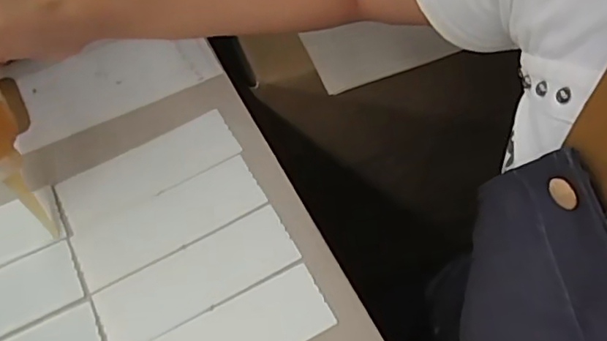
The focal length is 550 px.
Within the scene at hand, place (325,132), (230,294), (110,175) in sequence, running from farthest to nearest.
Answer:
(325,132)
(110,175)
(230,294)

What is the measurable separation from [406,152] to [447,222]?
9.31 inches

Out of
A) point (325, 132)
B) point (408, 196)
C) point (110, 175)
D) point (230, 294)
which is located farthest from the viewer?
point (408, 196)

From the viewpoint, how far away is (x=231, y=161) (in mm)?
451

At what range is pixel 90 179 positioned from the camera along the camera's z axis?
0.441 metres

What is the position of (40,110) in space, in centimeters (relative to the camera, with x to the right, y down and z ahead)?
(-23.6, -5.4, 49.0)

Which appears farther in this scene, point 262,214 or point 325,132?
point 325,132

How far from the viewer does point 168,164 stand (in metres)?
0.453

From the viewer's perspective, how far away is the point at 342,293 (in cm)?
39.3

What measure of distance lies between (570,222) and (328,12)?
281 millimetres

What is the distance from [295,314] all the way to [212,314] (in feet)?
0.195

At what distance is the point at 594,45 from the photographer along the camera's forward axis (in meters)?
0.227

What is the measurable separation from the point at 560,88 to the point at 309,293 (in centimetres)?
22.4

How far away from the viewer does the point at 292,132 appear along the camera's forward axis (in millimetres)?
608

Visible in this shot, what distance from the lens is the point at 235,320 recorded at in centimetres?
38.7

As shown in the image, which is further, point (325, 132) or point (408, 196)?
point (408, 196)

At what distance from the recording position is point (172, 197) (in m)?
0.436

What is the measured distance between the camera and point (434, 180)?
2.692 feet

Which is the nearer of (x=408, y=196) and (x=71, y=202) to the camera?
(x=71, y=202)

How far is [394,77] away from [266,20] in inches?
6.16

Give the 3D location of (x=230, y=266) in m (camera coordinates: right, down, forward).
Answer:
(-0.054, 0.072, 0.406)

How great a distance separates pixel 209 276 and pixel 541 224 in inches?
9.57

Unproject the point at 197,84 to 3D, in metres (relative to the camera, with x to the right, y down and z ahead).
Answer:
(-0.096, -0.078, 0.495)
